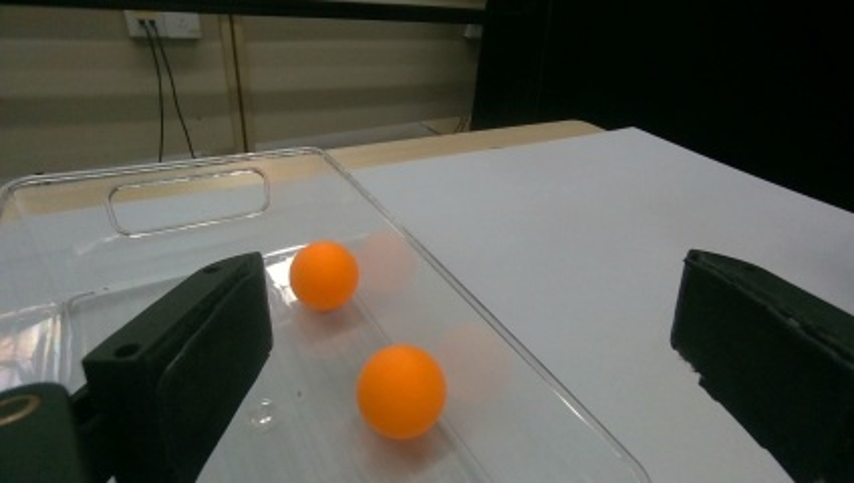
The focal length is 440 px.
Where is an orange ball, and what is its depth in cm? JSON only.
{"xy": [401, 377], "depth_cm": 18.9}
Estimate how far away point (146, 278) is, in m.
0.274
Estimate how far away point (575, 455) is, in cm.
21.2
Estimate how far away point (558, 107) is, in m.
1.432
